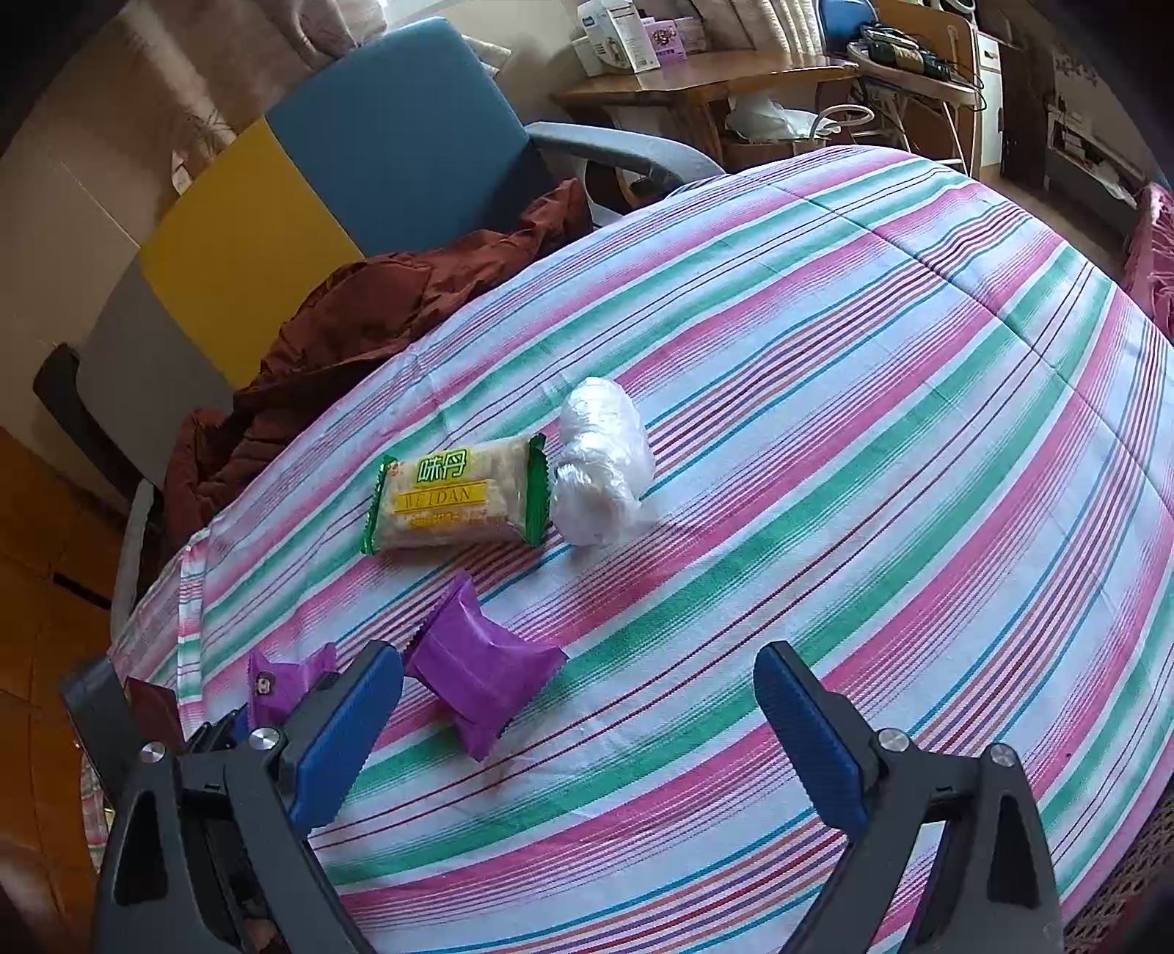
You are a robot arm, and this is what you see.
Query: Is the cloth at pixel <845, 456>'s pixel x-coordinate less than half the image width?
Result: no
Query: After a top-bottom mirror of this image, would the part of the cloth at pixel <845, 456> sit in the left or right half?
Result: right
